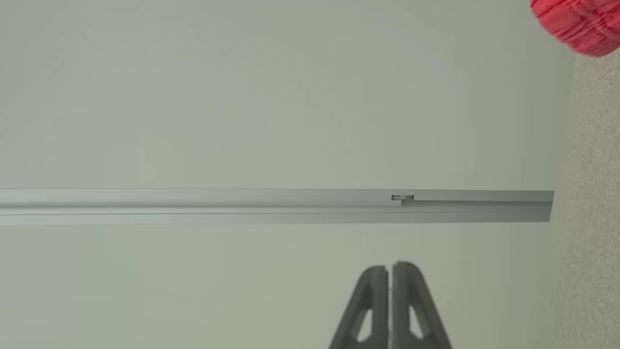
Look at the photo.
<question>Camera distance of the spot at (406, 148)? [centimetres] Answer in JSON.</question>
<answer>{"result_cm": 69.9}</answer>
<question>Camera distance of the spot at (607, 281)? [centimetres] Answer in JSON.</question>
<answer>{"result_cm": 25.9}</answer>
<question>Camera distance of the spot at (7, 291)? [centimetres] Answer in JSON.</question>
<answer>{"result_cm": 90.7}</answer>
<question>Camera distance of the spot at (162, 219)? [centimetres] Answer in JSON.</question>
<answer>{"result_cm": 81.1}</answer>
